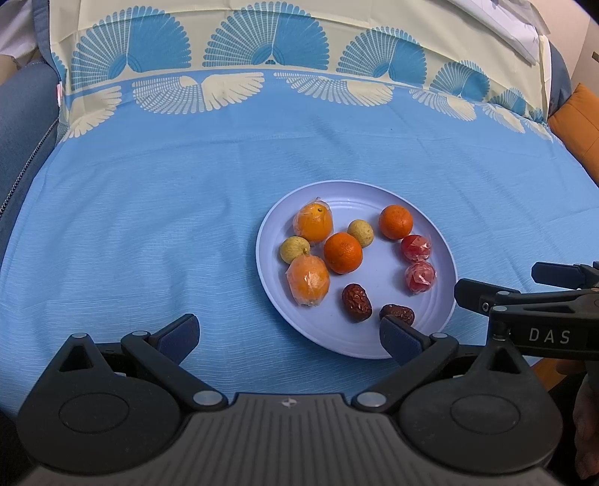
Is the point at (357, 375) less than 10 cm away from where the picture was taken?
No
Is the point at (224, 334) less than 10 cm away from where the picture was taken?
No
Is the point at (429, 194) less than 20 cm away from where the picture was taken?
No
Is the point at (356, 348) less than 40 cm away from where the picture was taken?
Yes
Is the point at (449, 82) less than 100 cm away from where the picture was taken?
Yes
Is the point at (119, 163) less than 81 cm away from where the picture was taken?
Yes
